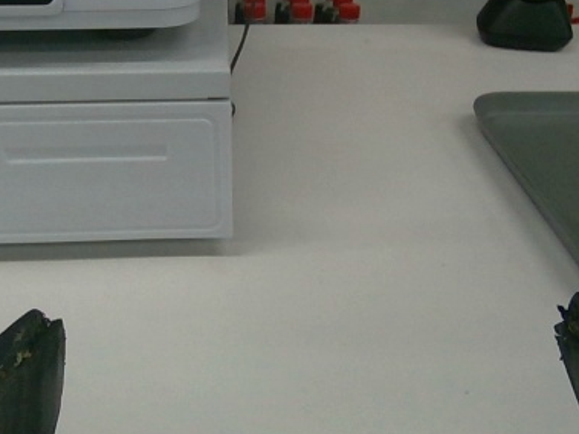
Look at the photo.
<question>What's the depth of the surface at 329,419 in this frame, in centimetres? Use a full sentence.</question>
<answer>In this image, the depth of the surface at 329,419 is roughly 25.7 centimetres.</answer>
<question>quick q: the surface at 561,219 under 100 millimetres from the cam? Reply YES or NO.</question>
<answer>NO</answer>
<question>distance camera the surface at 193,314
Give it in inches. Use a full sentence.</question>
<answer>The range from the camera to the surface at 193,314 is 11.9 inches.</answer>
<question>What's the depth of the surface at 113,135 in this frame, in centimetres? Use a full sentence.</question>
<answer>Measured from the camera, the surface at 113,135 is 29.4 centimetres away.</answer>
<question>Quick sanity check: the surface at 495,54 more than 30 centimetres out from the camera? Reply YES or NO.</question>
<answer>YES</answer>
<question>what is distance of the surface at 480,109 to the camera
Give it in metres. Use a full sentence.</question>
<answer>Along the camera's viewing axis, the surface at 480,109 is 0.490 metres out.</answer>
